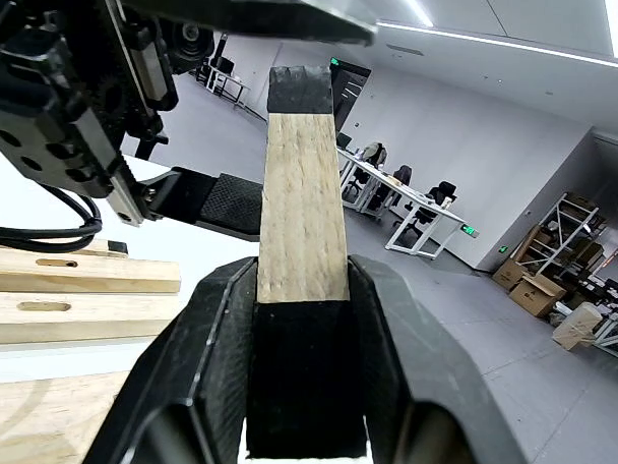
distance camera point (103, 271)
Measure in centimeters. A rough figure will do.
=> The camera is separated from point (103, 271) by 28 cm.
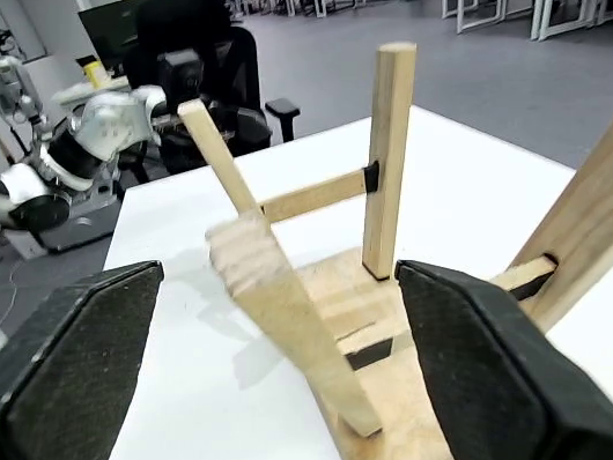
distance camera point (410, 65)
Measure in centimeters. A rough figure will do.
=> The camera is separated from point (410, 65) by 24 cm.
